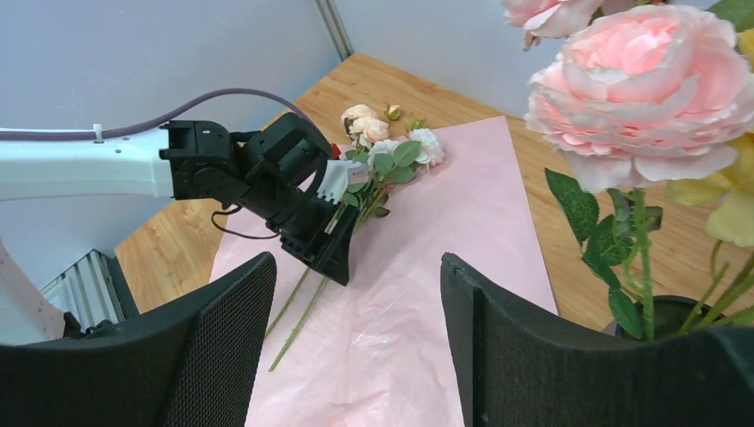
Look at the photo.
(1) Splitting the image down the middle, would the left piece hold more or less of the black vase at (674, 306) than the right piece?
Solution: less
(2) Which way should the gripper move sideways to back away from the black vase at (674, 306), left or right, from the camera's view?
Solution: left
